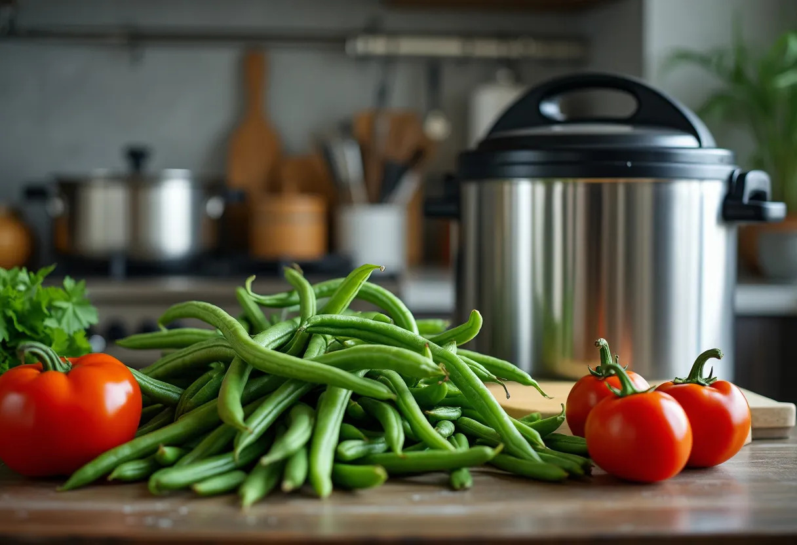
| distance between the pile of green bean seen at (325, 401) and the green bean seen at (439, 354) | 9 centimetres |
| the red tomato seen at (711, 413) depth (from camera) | 87 centimetres |
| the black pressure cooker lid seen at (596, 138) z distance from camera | 107 centimetres |
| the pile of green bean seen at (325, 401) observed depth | 86 centimetres |
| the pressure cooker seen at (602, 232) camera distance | 107 centimetres |
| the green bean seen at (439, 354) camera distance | 90 centimetres |
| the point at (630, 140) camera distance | 107 centimetres |
